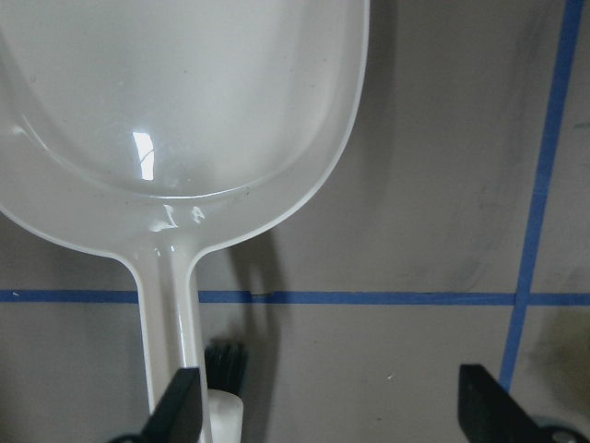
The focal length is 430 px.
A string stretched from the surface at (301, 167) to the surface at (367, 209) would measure 0.060 metres.
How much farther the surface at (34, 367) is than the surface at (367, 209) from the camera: 0.050 metres.
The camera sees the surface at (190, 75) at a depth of 0.251 metres.
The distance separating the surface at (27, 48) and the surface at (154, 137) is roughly 0.086 metres.
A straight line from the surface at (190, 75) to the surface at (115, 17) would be 0.051 metres long.
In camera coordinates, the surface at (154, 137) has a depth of 0.264 metres.
